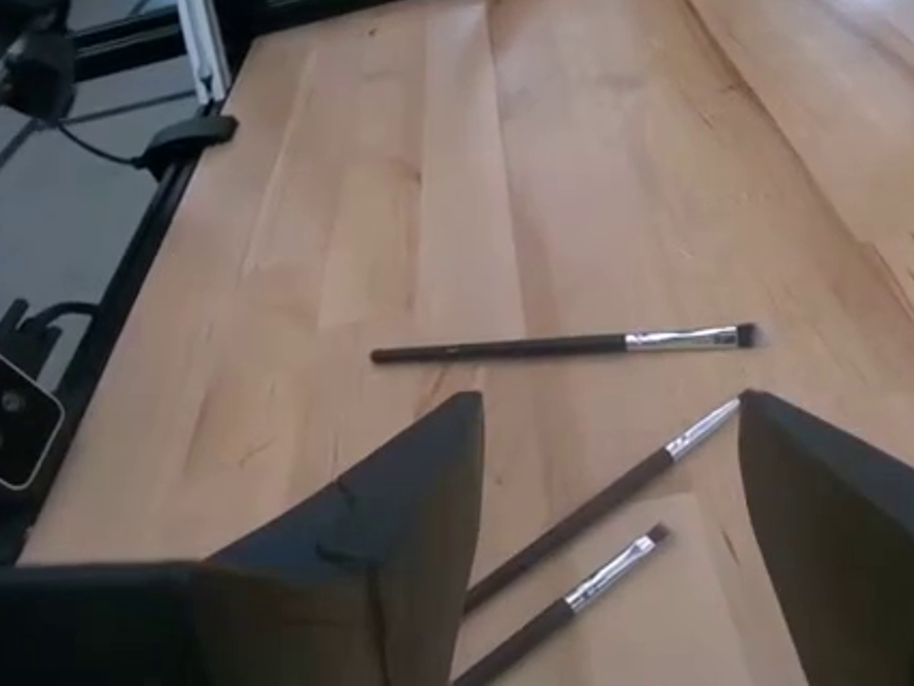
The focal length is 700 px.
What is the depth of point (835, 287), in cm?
26.5
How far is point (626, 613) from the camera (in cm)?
19.6
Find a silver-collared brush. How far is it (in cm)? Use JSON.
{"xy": [721, 338], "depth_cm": 25.8}
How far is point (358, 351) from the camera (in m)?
0.291
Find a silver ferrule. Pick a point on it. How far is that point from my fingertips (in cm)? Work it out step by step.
Where the fingertips would meet: pixel (618, 422), depth ~ 10.9 cm
Silver ferrule: pixel (592, 588), depth ~ 20.2 cm
Forward = object depth - fingertip depth = 20.2 - 10.9 = 9.3 cm
Right of the fingertips ~ 0.2 cm
Down from the fingertips ~ 6.4 cm
Distance = sqrt(forward**2 + right**2 + down**2) = sqrt(9.3**2 + 0.2**2 + 6.4**2) = 11.3 cm
